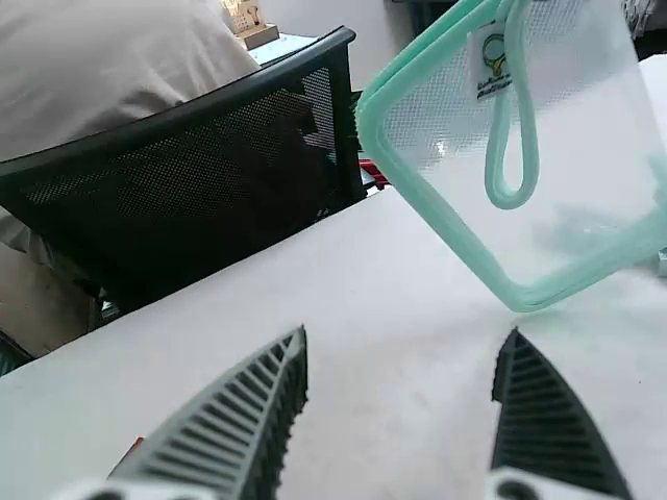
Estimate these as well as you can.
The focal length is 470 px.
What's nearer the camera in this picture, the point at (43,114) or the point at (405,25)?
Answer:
The point at (43,114), I think.
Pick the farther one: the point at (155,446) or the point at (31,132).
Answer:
The more distant is the point at (31,132).
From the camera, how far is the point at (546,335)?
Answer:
Estimated at 11.8 in.
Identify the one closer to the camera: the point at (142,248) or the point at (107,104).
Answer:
Looks like the point at (107,104).
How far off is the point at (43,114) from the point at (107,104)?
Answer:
Roughly 2.7 in.
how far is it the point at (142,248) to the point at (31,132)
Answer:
About 7.2 in apart.
